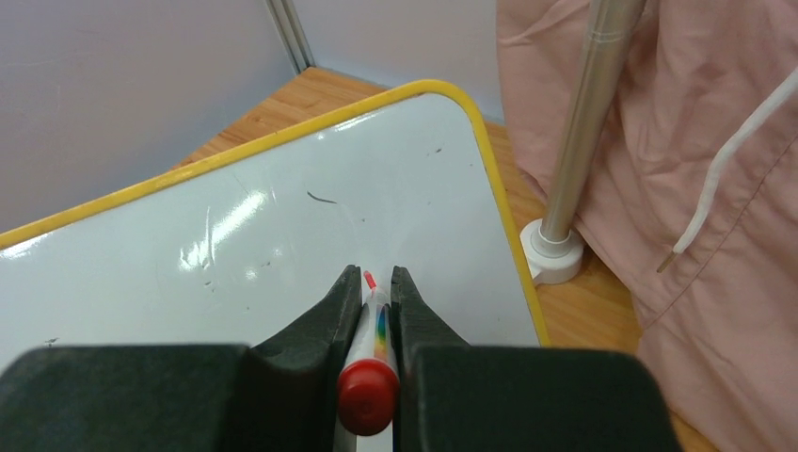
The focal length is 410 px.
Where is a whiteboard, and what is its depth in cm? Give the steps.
Position in the image: (200, 264)
Opposite edges: (27, 239), (500, 218)
Apparent size = √((500 − 27)² + (239 − 218)²) = 473 px
Physical size ≈ 20.2 cm
Depth = focal length × physical size ÷ apparent size = 410 × 20.2 ÷ 473 = 17.5 cm
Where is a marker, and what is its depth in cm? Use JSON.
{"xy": [370, 377], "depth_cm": 7.1}
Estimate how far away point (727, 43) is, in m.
0.167
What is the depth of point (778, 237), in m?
0.171
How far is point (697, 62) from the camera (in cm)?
17.6
